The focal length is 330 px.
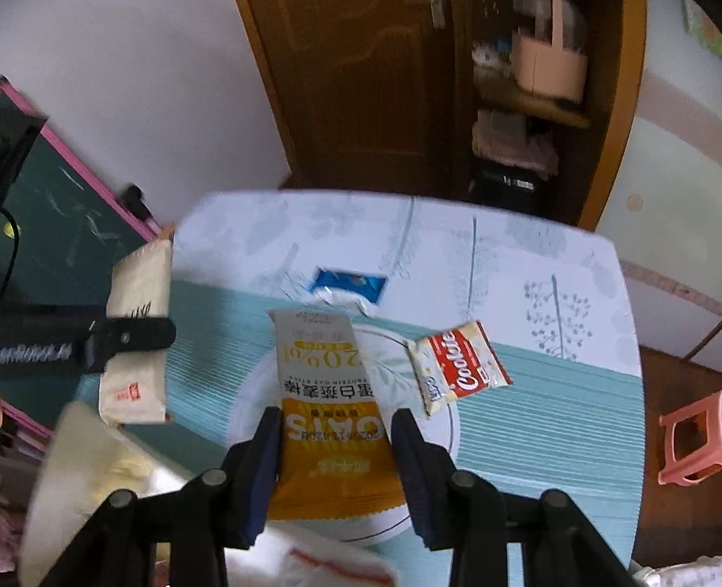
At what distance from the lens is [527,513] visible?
6.1 cm

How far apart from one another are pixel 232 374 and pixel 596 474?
1.183 ft

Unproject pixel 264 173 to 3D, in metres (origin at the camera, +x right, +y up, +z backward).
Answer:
(-0.456, 0.598, -1.460)

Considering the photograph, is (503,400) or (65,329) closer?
(65,329)

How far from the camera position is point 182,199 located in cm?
102.6

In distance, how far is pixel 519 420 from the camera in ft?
0.780

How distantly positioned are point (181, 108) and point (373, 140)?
85.9 cm

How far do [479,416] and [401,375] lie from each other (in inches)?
3.10

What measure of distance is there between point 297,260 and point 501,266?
0.782ft

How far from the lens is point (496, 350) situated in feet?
0.924

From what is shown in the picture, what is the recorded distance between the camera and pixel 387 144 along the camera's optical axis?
1407 mm

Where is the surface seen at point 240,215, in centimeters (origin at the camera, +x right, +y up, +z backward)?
(-18.2, 12.4, -46.6)

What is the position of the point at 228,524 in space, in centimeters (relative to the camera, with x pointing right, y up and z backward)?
(-3.0, -5.2, -5.5)

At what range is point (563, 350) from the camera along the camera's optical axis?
271 millimetres

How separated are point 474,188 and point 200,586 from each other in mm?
1215

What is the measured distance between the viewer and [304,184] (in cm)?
167.1

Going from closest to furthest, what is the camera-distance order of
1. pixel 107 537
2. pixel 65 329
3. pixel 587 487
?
pixel 107 537 < pixel 65 329 < pixel 587 487

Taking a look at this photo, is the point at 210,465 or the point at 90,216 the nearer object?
the point at 210,465

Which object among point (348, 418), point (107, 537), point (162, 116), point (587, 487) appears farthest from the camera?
point (162, 116)

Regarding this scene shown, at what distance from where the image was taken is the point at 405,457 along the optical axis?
0.093 metres

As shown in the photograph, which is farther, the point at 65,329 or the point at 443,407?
the point at 443,407

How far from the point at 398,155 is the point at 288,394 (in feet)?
4.960

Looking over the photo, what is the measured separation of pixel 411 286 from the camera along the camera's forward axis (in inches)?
13.34
